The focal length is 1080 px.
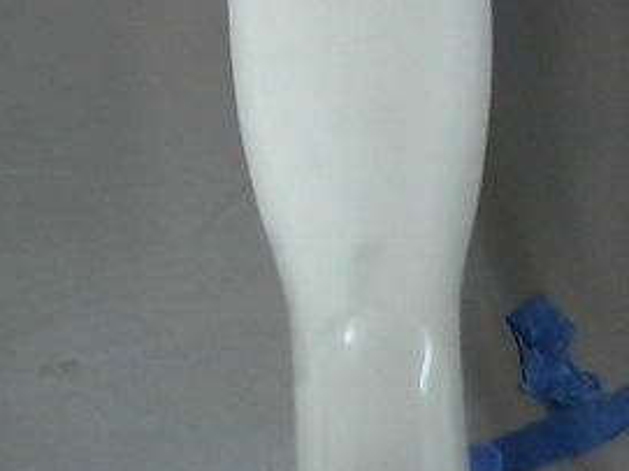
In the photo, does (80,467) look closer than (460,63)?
No

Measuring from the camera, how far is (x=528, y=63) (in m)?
0.262

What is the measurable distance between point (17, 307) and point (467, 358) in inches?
4.34

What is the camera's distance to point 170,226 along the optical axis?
26.5 cm

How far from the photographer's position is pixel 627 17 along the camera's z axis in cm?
26.1

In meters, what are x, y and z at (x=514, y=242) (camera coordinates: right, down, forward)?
(0.048, 0.002, 0.261)

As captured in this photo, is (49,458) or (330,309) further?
(49,458)

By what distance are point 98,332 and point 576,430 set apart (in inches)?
4.60

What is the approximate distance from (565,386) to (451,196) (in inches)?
4.53

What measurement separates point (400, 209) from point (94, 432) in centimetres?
13.7

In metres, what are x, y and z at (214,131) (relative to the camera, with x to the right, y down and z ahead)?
(-0.025, -0.026, 0.265)

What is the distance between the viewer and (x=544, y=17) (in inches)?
10.30

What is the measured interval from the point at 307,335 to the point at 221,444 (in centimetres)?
11.2

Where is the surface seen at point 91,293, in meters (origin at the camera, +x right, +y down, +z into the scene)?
(-0.055, 0.014, 0.265)

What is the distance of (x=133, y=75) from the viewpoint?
0.266m

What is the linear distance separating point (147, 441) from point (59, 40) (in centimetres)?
10.1

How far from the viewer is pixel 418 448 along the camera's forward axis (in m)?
0.152

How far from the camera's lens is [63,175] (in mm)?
266

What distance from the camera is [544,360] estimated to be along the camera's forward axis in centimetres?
25.9

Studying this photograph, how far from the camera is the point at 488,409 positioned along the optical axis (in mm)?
260
